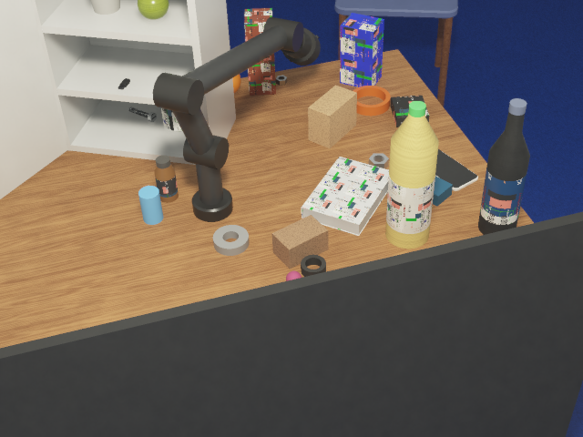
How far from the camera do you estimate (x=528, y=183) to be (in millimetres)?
3024

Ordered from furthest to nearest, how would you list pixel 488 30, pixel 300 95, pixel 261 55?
1. pixel 488 30
2. pixel 300 95
3. pixel 261 55

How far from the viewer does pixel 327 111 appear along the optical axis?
1918mm

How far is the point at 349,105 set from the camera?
1.964 meters

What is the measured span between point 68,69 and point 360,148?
2.232ft

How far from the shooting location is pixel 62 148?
6.466ft

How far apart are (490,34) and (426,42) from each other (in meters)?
0.295

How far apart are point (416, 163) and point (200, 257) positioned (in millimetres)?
468

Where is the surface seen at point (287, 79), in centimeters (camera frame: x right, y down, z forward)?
(-1.0, -35.5, 219.4)

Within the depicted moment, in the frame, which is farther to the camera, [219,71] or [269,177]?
[269,177]

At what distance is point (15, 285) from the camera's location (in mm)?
1663

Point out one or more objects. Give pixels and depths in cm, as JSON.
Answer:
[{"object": "box", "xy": [332, 116], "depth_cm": 191.6}]

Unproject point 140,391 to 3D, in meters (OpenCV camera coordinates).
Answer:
(-0.237, 0.272, 1.351)

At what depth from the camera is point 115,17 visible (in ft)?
5.890

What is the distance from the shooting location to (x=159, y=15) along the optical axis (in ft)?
5.784

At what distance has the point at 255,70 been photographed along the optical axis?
209.6 centimetres

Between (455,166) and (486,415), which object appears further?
(455,166)

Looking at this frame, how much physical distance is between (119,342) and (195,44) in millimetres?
705
